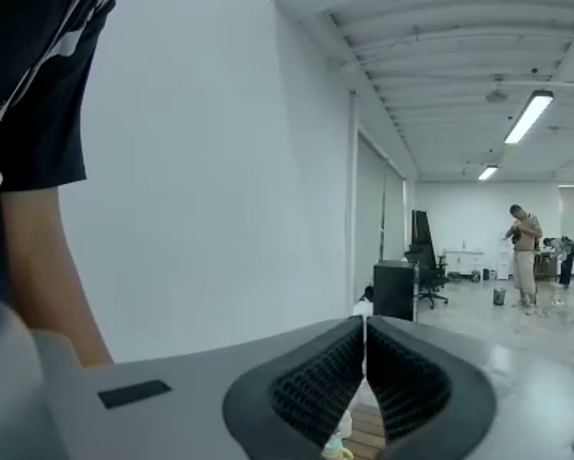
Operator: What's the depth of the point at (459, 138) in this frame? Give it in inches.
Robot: 96.5 inches
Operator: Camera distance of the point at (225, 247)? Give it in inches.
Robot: 37.8 inches
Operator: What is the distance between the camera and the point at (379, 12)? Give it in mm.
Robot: 997 millimetres
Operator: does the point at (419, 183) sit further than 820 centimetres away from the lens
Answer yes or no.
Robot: No
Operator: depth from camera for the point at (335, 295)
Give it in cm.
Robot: 175.1 centimetres
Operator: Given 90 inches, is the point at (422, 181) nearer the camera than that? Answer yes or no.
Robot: No
